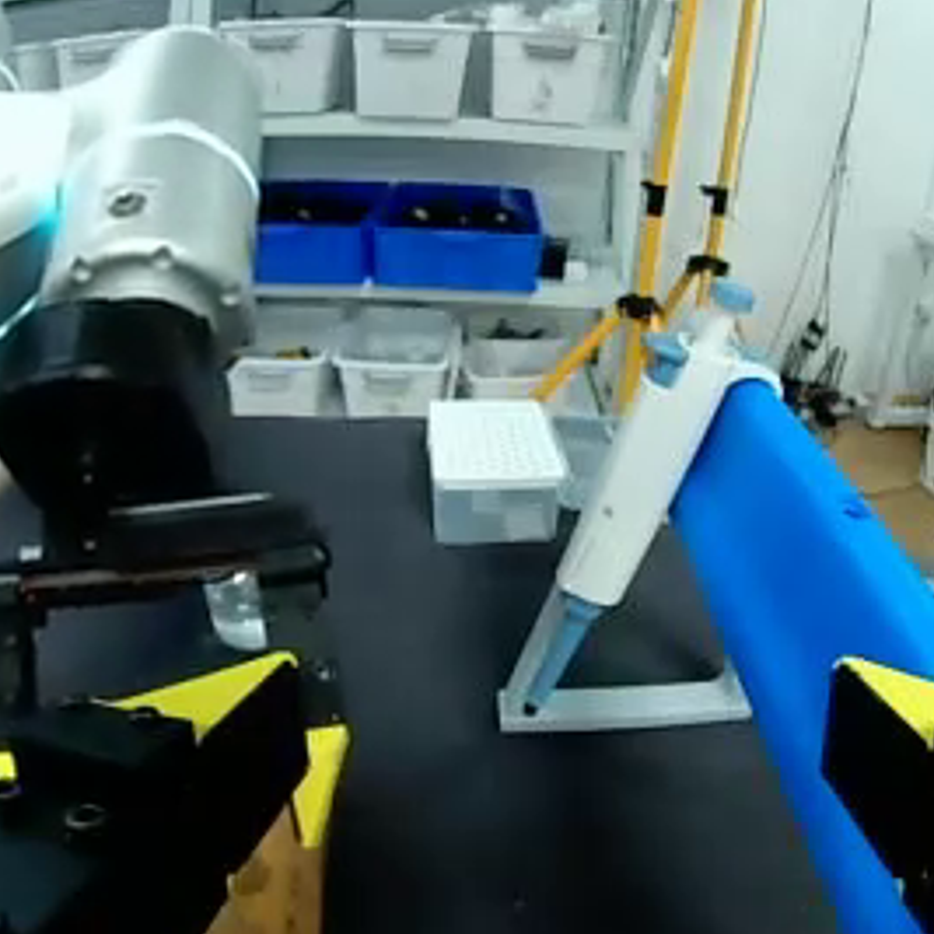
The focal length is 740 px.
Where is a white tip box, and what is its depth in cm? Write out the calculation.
Location: (494, 467)
Edges: (432, 474), (569, 468)
Apparent size = sqrt((569 - 432)^2 + (474 - 468)^2) = 137 px
True size ≈ 10.8 cm
Depth = focal length * true size / apparent size = 740 * 10.8 / 137 = 58.3 cm
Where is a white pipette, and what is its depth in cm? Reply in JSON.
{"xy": [638, 473], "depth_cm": 28.7}
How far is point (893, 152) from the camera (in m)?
2.41
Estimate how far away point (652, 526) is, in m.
0.30
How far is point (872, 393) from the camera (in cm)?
279.3
